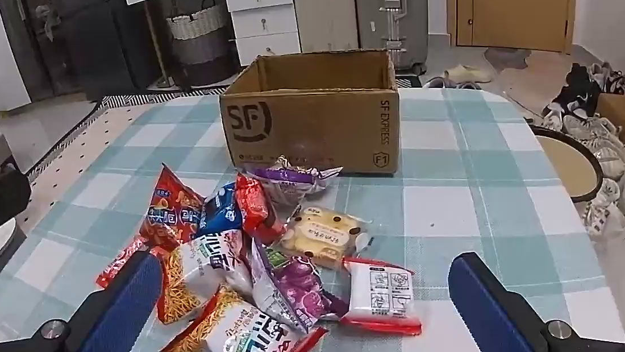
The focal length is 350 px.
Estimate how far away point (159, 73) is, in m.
2.360
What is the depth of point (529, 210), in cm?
35.0
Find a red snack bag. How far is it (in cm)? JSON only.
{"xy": [170, 223], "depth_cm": 35.4}
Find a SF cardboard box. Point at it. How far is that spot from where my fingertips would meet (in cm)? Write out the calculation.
Where the fingertips would meet: at (308, 256), depth: about 12.9 cm
SF cardboard box: at (322, 110), depth: about 40.1 cm
Forward = object depth - fingertip depth = 40.1 - 12.9 = 27.2 cm
Right of the fingertips: about 1.9 cm
Down from the fingertips: about -9.4 cm
Distance = sqrt(forward^2 + right^2 + down^2) = sqrt(27.2^2 + 1.9^2 + (-9.4)^2) = 28.8 cm
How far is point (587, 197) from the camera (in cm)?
55.1
